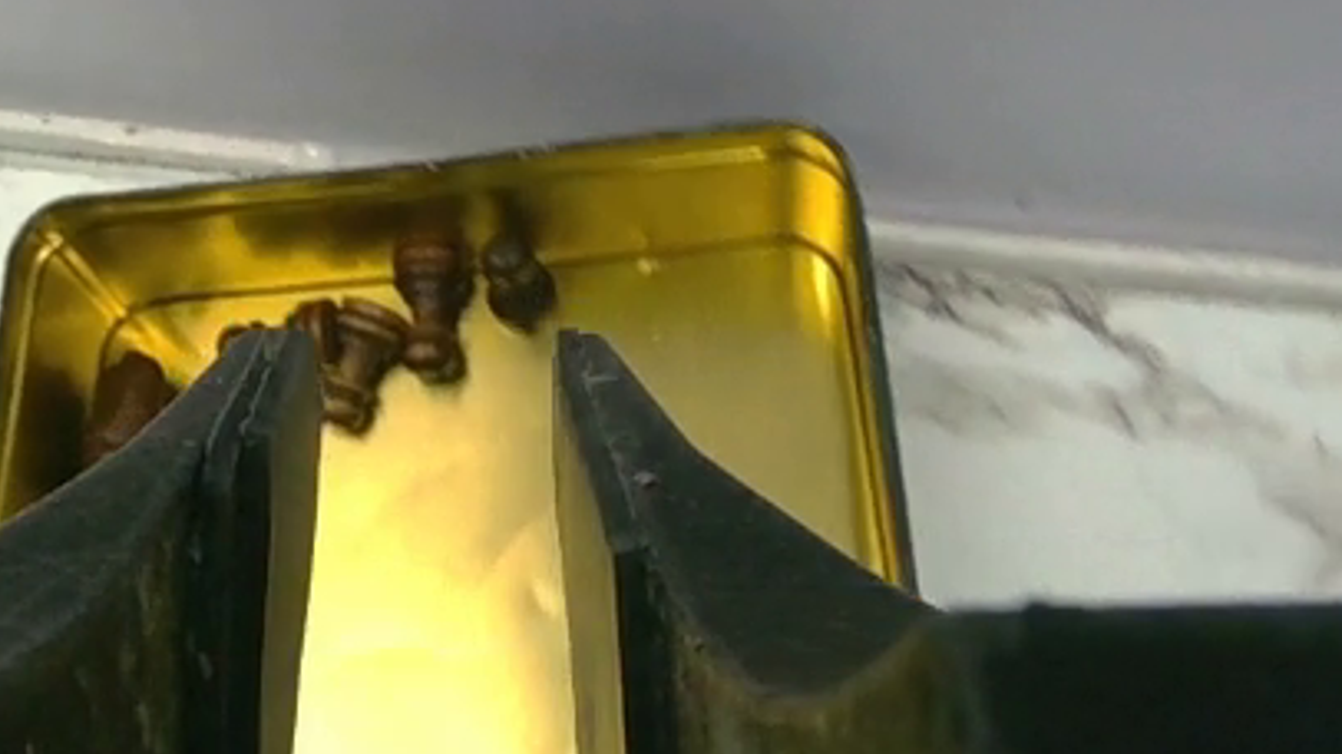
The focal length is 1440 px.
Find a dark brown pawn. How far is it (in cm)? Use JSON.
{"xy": [428, 256], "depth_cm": 31.6}
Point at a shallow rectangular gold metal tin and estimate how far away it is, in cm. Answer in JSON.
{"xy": [692, 229], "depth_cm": 31.3}
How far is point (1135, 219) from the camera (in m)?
0.310
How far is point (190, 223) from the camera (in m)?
0.312
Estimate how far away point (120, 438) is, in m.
0.309
